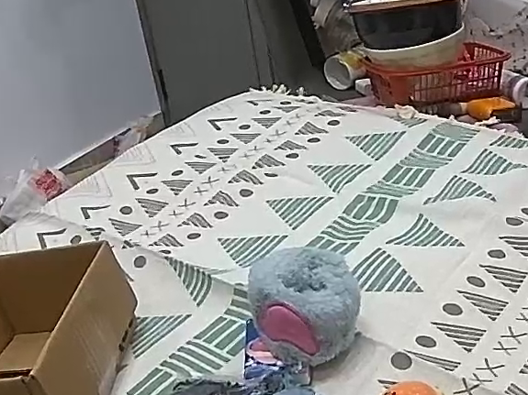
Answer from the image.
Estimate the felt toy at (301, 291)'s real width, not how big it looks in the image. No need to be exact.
3 inches
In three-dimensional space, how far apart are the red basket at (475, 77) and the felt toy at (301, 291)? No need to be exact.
22 inches
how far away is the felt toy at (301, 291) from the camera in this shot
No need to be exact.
21 inches
